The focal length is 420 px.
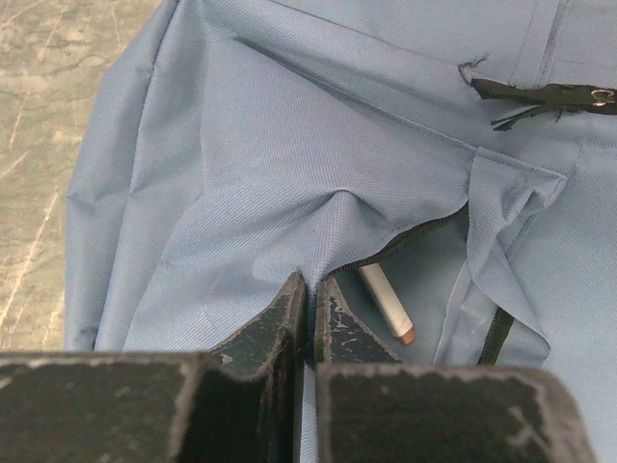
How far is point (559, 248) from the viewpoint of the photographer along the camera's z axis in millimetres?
214

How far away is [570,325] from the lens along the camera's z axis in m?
0.225

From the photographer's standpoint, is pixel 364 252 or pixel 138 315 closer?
pixel 364 252

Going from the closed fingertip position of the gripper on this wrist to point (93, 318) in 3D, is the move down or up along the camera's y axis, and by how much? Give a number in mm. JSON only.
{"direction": "down", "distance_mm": 32}

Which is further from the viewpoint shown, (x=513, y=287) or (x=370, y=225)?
(x=513, y=287)

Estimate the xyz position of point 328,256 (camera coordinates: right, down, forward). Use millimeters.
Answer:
(7, 8, 139)

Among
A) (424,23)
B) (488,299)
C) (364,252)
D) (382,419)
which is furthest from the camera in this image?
(488,299)

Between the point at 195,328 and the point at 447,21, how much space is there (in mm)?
178

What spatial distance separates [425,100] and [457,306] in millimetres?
115

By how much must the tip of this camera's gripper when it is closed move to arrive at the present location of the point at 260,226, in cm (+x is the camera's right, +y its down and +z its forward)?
(-2.1, -2.0, 1.5)

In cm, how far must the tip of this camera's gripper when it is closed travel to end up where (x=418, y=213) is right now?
5.4

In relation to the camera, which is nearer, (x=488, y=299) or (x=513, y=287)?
(x=513, y=287)

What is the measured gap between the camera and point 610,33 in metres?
0.178

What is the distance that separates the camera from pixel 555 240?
0.699ft

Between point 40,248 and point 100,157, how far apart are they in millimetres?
148

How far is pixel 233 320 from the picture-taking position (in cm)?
15.8

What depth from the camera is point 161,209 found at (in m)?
0.236

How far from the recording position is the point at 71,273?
0.804 ft

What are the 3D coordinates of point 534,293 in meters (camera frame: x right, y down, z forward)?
(0.128, 0.035, 0.227)

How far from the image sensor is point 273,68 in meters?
0.196

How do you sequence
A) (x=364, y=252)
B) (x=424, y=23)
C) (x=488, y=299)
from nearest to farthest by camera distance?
(x=364, y=252) < (x=424, y=23) < (x=488, y=299)

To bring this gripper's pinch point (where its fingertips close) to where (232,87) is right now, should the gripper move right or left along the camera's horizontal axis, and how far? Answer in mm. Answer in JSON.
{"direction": "left", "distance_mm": 37}

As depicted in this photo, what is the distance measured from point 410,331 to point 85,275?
18.7 centimetres

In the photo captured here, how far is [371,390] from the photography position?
0.032 metres

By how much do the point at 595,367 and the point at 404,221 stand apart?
0.160 metres

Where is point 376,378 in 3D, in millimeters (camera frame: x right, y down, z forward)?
(6, 12, 33)

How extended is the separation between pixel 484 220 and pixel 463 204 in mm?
11
